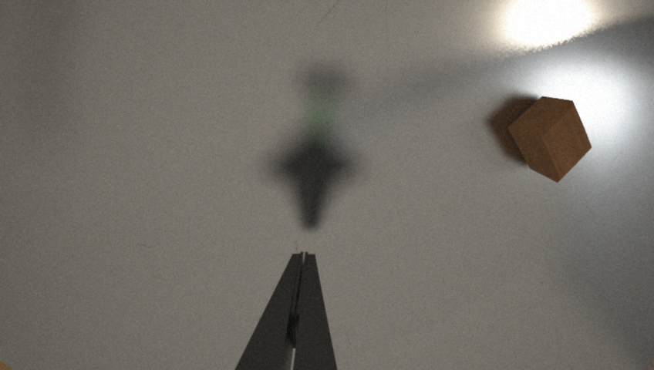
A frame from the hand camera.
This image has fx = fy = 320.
**Question:** in gripper-cam coordinates, is the cube an up move or a down move?
**Answer:** up

**Question:** in gripper-cam coordinates, is pixel (235, 100) an up move or a down move?
**Answer:** up

**Question:** Would you need to slide right to line up with the cube?
**Answer:** Yes.

